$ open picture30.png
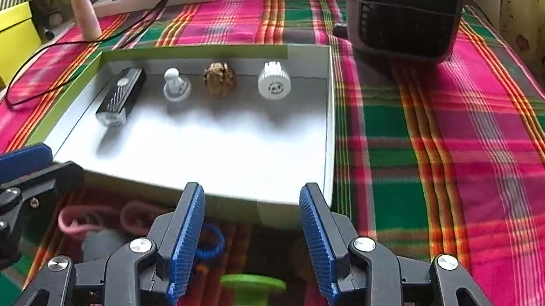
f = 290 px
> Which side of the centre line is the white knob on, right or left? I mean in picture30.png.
left
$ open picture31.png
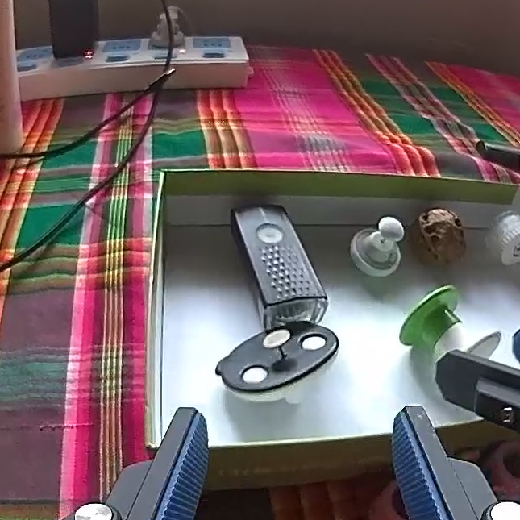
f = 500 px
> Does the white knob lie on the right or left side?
right
